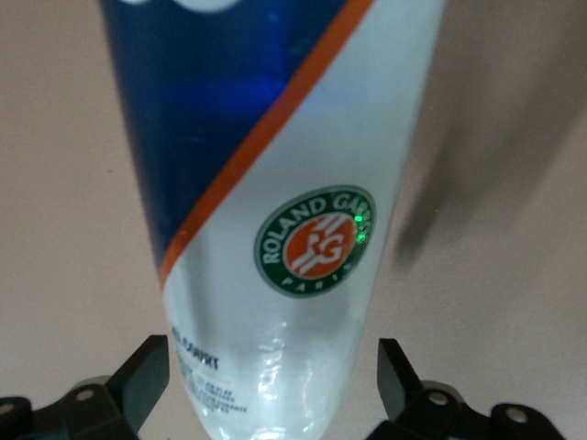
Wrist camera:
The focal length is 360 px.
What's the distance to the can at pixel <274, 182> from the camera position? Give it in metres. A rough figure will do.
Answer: 0.07 meters
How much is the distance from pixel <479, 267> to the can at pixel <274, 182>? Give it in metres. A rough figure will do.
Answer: 0.13 meters
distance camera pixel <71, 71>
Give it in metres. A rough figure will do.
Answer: 0.13 meters
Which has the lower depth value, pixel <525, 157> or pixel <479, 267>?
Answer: pixel <525, 157>
